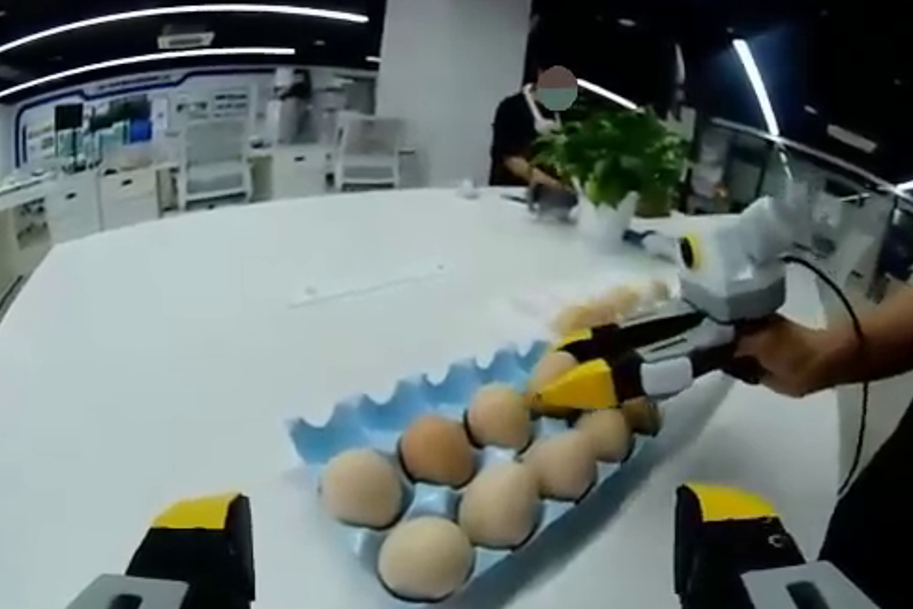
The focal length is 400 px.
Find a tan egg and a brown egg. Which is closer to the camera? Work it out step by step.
Tan egg: pixel (426, 557), depth ≈ 14.6 cm
Brown egg: pixel (434, 445), depth ≈ 20.8 cm
Comparison: 14.6 < 20.8
Answer: tan egg
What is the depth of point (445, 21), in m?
2.719
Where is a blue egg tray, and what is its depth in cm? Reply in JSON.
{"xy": [362, 420], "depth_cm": 25.2}
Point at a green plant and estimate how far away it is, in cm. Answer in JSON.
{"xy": [613, 152], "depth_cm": 77.1}
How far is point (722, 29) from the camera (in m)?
2.665
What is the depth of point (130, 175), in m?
1.621
